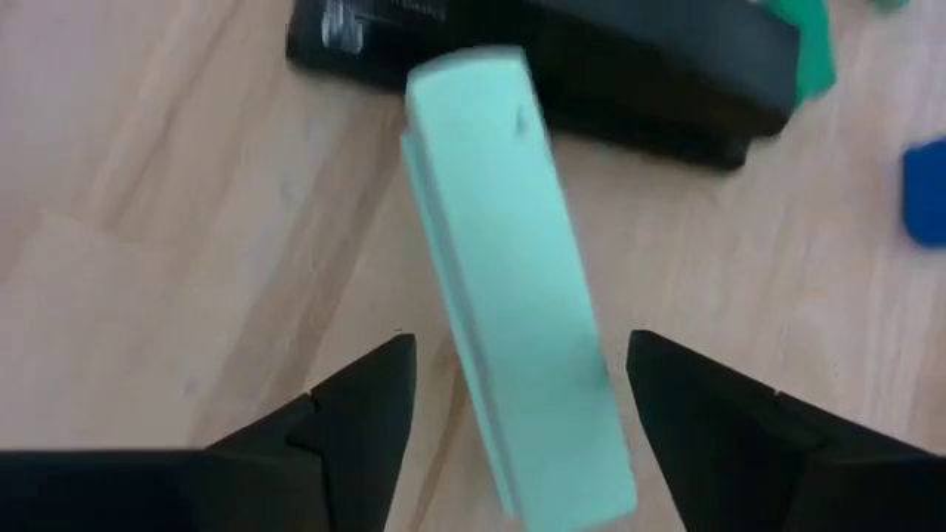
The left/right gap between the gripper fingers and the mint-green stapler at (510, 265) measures 3 millimetres to the left.
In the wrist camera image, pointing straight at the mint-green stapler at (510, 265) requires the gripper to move up.
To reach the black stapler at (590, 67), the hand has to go right.
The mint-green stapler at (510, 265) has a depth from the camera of 99 millimetres.
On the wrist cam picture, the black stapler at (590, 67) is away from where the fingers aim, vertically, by 62 millimetres up.
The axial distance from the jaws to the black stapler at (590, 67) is 41 millimetres.
